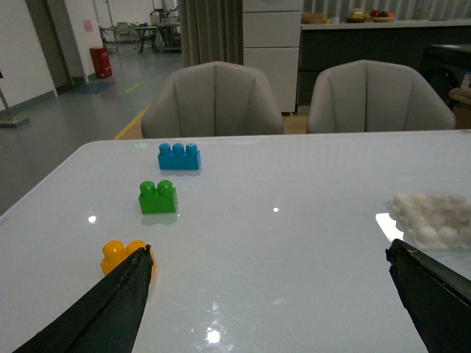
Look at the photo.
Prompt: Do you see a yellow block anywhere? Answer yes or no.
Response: Yes.

